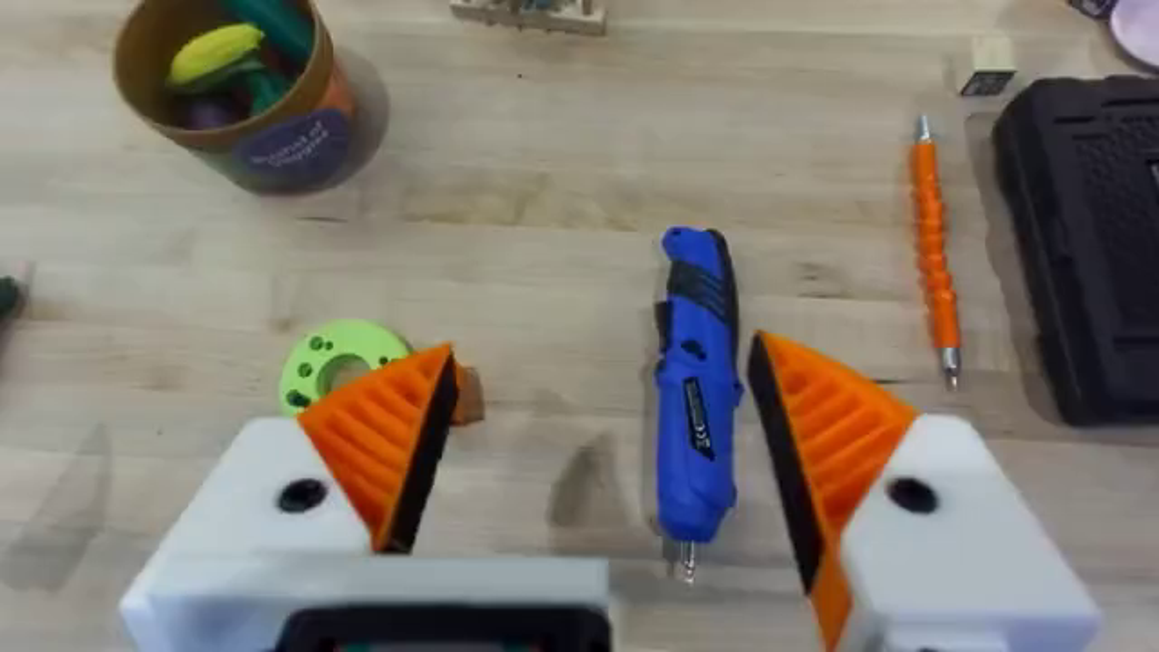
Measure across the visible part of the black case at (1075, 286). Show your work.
Real span ≈ 22.8 cm
Opposite edges: (1075, 80), (1075, 422)
Apparent span = 422 - 80 = 342 px
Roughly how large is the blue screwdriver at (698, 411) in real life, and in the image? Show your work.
Real span ≈ 20.0 cm
Opposite edges: (693, 228), (702, 541)
Apparent span = √((702 - 693)² + (541 - 228)²) = 313 px
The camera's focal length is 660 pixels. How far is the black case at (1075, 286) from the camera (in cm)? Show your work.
Depth = focal length × real span / apparent span = 660 × 22.8 / 342 = 44.0 cm
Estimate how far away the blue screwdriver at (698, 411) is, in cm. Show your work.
Depth = focal length × real span / apparent span = 660 × 20.0 / 313 = 42.2 cm
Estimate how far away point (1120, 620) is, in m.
0.398
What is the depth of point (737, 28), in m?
0.542
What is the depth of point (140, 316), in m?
0.480
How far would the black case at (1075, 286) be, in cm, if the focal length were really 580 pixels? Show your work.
Depth = focal length × real span / apparent span = 580 × 22.8 / 342 = 38.7 cm
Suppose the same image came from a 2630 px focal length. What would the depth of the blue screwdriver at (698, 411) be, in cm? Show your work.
Depth = focal length × real span / apparent span = 2630 × 20.0 / 313 = 168.1 cm
